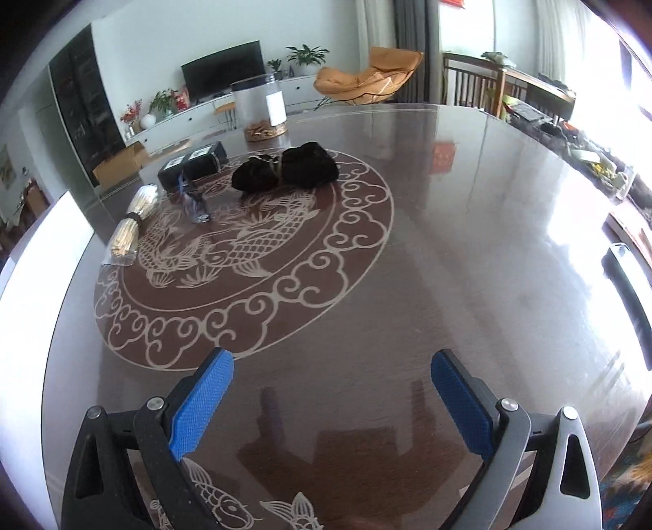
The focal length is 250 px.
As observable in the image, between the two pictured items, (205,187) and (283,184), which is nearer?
(283,184)

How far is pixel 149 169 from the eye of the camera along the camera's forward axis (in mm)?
425

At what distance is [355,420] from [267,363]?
0.062 m

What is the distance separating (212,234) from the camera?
22.8cm

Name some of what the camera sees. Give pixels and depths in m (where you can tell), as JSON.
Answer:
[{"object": "clear jar", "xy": [261, 108]}, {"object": "black box", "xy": [192, 164], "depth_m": 0.301}]

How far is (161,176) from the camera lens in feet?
0.985

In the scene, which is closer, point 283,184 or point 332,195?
point 332,195

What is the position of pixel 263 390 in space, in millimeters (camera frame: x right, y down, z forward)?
(-39, 64, 134)

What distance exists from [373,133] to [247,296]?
0.333 m

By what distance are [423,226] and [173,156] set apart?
21.30 inches

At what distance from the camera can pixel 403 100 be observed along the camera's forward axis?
6.523ft

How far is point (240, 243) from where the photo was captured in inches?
8.45

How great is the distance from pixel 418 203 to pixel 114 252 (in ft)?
1.111

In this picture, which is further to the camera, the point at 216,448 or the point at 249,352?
the point at 249,352

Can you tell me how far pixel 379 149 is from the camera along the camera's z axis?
31.1 cm

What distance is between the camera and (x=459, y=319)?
14.8cm

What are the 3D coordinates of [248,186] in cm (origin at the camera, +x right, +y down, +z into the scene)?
(-8.8, -10.3, 25.1)

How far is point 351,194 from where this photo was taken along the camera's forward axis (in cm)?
24.3
